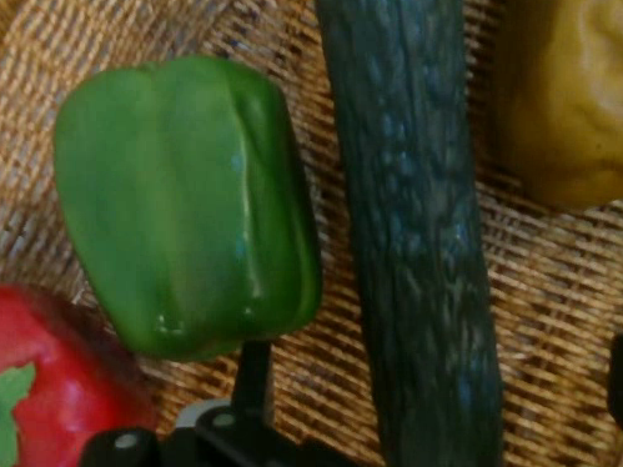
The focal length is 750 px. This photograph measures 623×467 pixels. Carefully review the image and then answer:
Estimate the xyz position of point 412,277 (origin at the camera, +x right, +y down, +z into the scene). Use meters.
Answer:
(0.026, 0.011, 0.191)

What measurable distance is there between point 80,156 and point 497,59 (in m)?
0.126

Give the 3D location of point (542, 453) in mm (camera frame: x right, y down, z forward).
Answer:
(68, 65, 226)

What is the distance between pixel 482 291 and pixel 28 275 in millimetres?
149

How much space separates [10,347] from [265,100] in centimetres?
9.6

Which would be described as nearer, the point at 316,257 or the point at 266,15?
the point at 316,257

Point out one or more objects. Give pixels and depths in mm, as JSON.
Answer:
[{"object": "cucumber", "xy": [410, 181], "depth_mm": 190}, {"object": "pepper", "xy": [190, 200], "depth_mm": 199}]

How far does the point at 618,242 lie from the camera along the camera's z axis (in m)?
0.235

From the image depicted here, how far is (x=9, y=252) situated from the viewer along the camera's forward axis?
0.247 metres

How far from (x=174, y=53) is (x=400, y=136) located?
0.372ft

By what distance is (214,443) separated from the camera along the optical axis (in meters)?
0.121

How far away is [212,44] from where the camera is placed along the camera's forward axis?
269mm

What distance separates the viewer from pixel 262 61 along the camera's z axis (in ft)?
0.883

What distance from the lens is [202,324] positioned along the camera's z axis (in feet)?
0.648

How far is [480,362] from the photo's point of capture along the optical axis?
19.2 cm

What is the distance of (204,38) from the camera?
0.269 m

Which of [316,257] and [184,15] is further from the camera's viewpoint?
[184,15]
